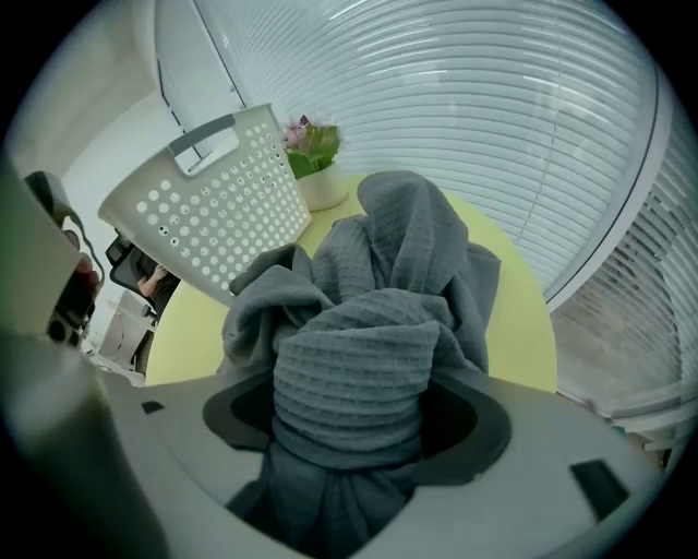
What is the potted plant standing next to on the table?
the laundry basket
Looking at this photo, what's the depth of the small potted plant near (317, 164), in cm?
28.0 cm.
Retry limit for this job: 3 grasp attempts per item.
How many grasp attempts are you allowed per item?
3 grasp attempts
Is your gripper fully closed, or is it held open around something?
open around grey cloth
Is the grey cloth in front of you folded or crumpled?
crumpled
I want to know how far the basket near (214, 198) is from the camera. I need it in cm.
14.4 cm.
